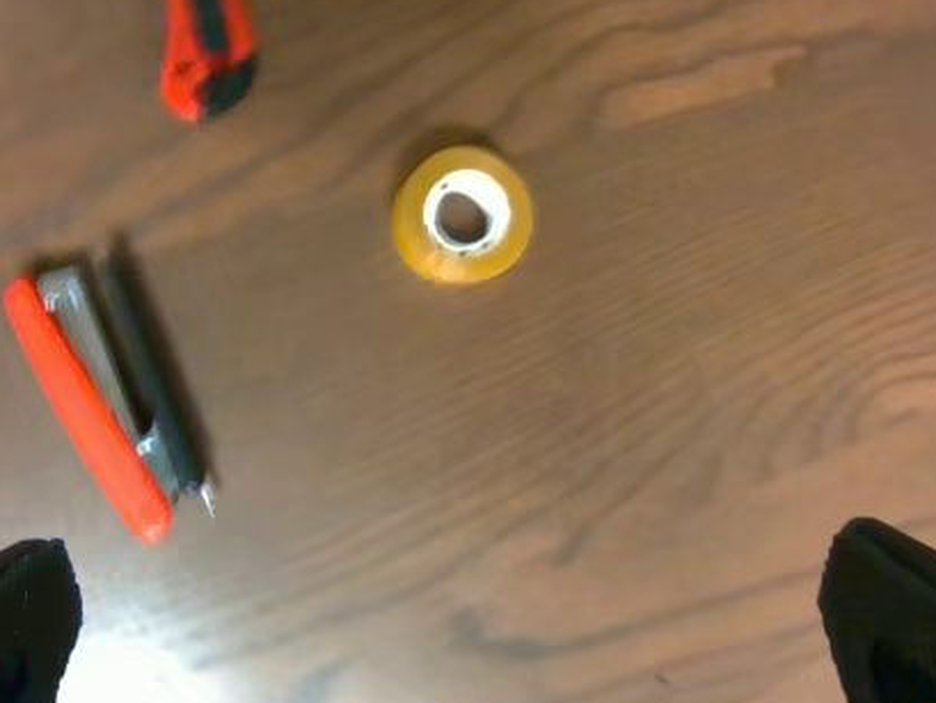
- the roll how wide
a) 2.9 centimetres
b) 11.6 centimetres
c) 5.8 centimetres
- c) 5.8 centimetres
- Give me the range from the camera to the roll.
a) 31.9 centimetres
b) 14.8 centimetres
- a) 31.9 centimetres
